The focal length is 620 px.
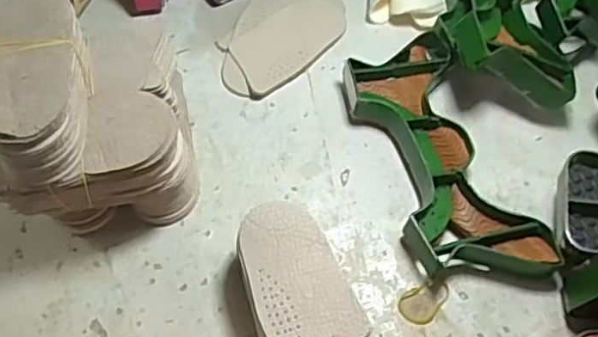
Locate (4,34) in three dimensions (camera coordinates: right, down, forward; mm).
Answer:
(-224, -102, 456)

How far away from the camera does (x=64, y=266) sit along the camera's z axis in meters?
0.549

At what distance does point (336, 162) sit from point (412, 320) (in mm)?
169

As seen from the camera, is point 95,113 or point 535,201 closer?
point 95,113

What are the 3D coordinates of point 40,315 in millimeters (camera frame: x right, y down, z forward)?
(-228, 129, 524)

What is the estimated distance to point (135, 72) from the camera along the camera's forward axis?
1.692 ft

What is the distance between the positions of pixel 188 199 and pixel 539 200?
0.328m

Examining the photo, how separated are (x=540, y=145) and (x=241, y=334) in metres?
0.349

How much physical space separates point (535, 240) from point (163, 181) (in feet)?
1.067

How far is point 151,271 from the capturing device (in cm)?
55.0

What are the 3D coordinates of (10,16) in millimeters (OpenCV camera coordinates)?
(-222, -117, 463)

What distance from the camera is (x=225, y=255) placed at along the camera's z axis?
561 millimetres

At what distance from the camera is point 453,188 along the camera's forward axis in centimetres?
58.5

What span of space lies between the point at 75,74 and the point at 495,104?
16.71 inches

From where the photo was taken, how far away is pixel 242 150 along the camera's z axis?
62.3cm

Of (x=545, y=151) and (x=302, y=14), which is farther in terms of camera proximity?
(x=302, y=14)

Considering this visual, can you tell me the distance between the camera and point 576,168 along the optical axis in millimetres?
584

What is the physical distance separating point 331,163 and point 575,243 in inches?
8.76

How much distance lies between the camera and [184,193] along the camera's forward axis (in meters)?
0.567

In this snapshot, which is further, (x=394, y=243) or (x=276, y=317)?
(x=394, y=243)

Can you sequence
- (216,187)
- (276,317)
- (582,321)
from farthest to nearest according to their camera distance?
(216,187) → (582,321) → (276,317)

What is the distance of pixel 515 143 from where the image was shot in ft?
2.108

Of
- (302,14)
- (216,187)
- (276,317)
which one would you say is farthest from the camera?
(302,14)
